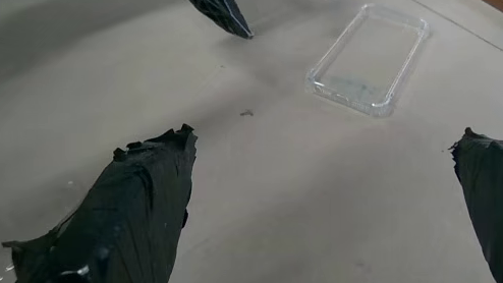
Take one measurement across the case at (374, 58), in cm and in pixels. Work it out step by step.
Physical span ≈ 6.1 cm
Endpoints: (336, 40), (407, 74)
Span in pixels = √((407 - 336)² + (74 - 40)²) = 79 px
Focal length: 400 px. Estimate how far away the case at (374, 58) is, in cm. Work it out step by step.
Distance = focal length × physical span / span in pixels = 400 × 6.1 / 79 = 30.9 cm
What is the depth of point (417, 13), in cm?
34.3
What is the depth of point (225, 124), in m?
0.26
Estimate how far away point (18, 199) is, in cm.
21.4
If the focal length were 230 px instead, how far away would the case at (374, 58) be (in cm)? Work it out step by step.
Distance = focal length × physical span / span in pixels = 230 × 6.1 / 79 = 17.8 cm
